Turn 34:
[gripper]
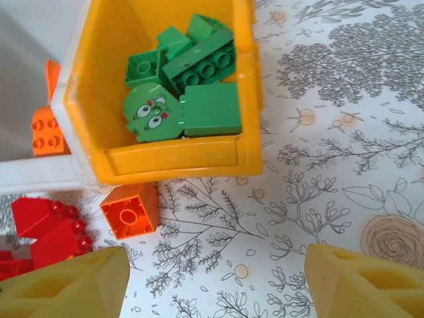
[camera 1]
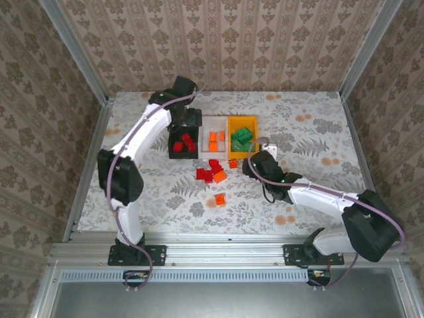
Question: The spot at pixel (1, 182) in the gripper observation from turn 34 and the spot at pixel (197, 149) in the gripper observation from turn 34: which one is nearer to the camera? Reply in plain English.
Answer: The spot at pixel (197, 149) in the gripper observation from turn 34 is closer.

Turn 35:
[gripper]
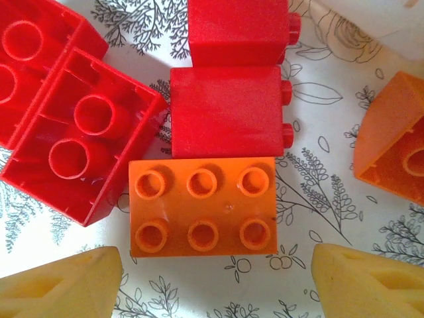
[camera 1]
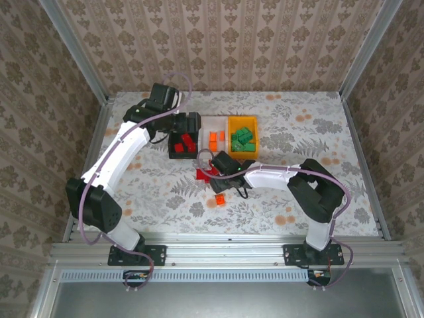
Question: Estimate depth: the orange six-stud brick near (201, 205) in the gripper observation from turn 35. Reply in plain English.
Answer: 0.082m.

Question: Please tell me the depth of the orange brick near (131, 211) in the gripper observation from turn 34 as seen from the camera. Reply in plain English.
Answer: It's 0.185m away.

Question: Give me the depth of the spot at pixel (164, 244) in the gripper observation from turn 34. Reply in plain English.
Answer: I'd estimate 0.193m.

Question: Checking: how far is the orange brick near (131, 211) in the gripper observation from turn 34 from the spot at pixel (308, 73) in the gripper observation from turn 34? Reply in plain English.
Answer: About 0.182m.

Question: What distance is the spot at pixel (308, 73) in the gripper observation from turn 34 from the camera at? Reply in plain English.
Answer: 0.220m.

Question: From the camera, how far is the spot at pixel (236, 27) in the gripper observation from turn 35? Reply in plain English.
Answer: Roughly 0.073m from the viewpoint.

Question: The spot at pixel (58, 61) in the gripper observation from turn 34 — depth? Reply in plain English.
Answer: It's roughly 0.300m from the lens.

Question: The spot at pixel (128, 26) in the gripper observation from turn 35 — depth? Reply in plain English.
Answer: Roughly 0.104m from the viewpoint.

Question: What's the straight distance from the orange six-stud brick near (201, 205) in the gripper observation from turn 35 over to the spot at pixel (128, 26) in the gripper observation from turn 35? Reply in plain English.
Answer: Roughly 0.078m in a straight line.

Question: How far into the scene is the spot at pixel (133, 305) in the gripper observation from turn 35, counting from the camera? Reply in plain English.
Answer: The depth is 0.101m.

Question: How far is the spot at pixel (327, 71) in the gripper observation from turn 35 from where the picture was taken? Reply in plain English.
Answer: Its depth is about 0.104m.

